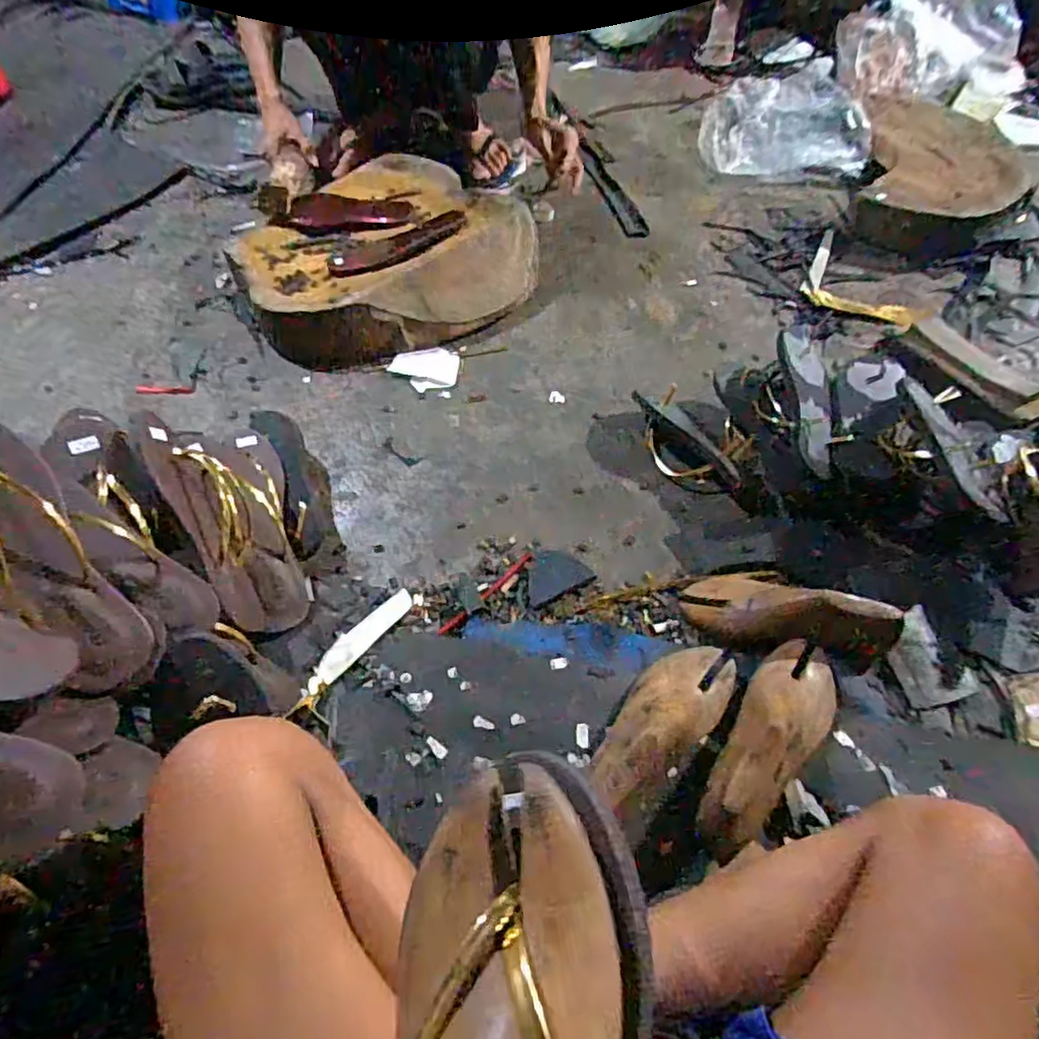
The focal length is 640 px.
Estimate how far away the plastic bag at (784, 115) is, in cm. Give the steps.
Edge pixels: (698, 131), (870, 122)
True size: about 35.9 cm
Size in the image = sqrt((870 - 698)^2 + (131 - 122)^2) = 172 px
Depth = focal length * true size / size in the image = 640 * 35.9 / 172 = 133.6 cm
